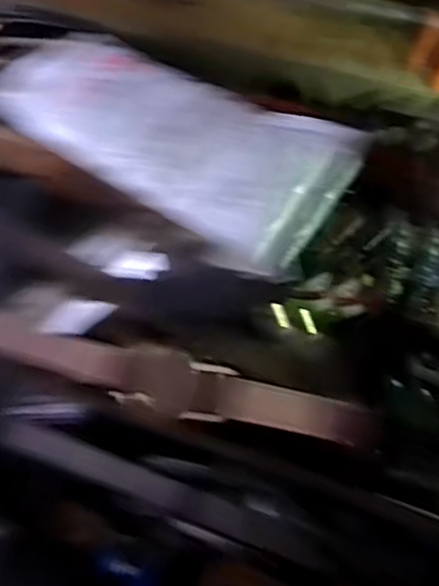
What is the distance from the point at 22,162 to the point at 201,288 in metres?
0.130

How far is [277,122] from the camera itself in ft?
1.074

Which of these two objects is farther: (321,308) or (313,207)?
(321,308)

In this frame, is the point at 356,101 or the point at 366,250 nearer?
the point at 366,250

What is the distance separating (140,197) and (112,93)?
0.072m

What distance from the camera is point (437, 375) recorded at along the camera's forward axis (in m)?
0.339

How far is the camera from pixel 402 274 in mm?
340

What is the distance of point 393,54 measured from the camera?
0.391m

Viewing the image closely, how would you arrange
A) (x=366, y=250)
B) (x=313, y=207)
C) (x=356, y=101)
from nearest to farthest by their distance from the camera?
(x=313, y=207)
(x=366, y=250)
(x=356, y=101)

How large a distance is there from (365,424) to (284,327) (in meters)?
0.060

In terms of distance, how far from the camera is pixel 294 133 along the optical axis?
1.063 feet

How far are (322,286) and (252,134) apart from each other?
0.307 feet

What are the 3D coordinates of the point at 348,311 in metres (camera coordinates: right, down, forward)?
(0.067, 0.006, 0.344)

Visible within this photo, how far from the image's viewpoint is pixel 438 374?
33.9cm

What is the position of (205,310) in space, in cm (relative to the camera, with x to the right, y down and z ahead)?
(-0.8, 0.6, 31.6)

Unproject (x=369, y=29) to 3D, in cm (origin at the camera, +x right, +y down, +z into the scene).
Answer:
(9.8, -17.3, 38.9)

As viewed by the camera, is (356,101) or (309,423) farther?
(356,101)

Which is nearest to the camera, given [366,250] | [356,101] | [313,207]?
[313,207]

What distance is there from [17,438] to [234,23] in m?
0.461

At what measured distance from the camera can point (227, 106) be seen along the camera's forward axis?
1.079ft

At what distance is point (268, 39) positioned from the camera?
0.387 m

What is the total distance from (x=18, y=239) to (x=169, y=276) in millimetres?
99

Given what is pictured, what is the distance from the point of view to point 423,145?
1.211 feet
